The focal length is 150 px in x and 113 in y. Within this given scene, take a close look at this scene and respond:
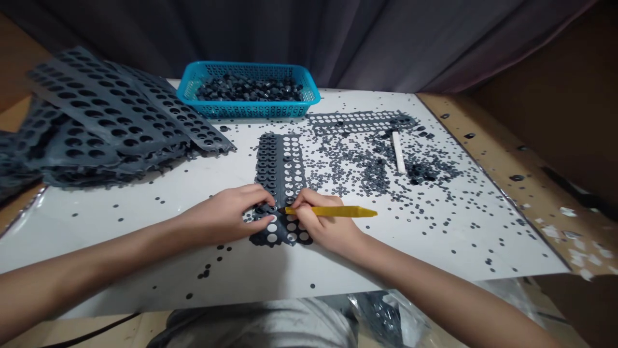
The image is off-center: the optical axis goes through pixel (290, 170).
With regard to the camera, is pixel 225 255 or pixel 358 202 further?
pixel 358 202

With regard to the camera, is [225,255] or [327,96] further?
[327,96]

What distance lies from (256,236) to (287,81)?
1.580 ft

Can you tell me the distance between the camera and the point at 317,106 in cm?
39.6

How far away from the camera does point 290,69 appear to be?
391 millimetres

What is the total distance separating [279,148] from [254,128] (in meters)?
0.089

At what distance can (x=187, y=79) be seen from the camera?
12.09 inches

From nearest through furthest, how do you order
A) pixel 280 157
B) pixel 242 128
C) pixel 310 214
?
pixel 310 214
pixel 280 157
pixel 242 128

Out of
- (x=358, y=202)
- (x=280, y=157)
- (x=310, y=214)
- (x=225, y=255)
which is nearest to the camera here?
(x=310, y=214)

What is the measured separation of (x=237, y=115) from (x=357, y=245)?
0.373 meters

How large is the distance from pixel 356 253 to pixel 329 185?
13.8cm

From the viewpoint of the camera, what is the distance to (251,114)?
33.3 cm

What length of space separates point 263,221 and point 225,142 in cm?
19.5

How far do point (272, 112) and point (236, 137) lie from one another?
0.360 feet

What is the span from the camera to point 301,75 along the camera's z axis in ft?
1.259

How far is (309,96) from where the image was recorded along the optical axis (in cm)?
35.0

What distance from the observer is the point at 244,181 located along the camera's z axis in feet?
0.870

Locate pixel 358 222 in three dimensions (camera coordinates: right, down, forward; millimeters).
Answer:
(111, 112, 246)

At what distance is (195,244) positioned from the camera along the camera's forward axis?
15.6 centimetres

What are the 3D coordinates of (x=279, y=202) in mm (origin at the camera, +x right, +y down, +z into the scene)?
(-18, 69, 245)

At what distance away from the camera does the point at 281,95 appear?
338mm

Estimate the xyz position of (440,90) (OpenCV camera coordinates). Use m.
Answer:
(0.465, -0.333, 0.468)
